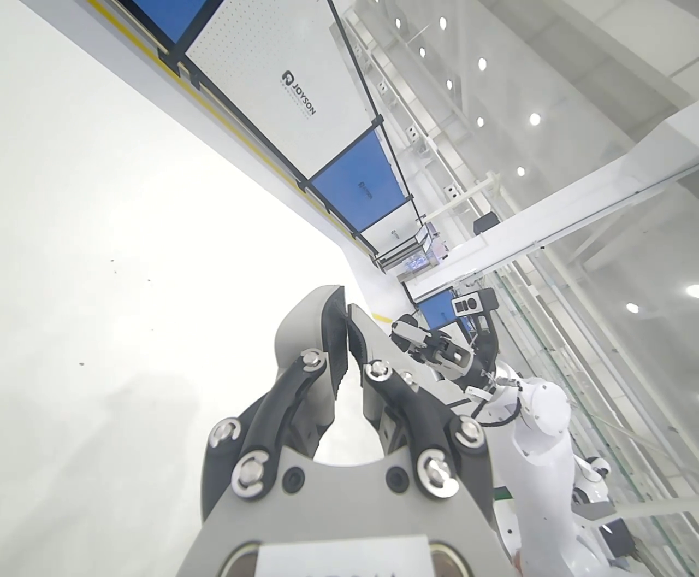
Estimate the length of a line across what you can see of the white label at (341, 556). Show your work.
True size: about 3.4 cm
Endpoints: (258, 556), (430, 556)
Size in pixels = 430 - 258 = 172 px
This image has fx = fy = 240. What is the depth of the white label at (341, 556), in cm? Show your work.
Distance = focal length * true size / size in pixels = 240 * 3.4 / 172 = 4.7 cm
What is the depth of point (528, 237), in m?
2.690
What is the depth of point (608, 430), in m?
3.828
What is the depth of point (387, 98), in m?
4.833
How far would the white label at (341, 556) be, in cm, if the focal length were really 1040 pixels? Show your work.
Distance = focal length * true size / size in pixels = 1040 * 3.4 / 172 = 20.6 cm
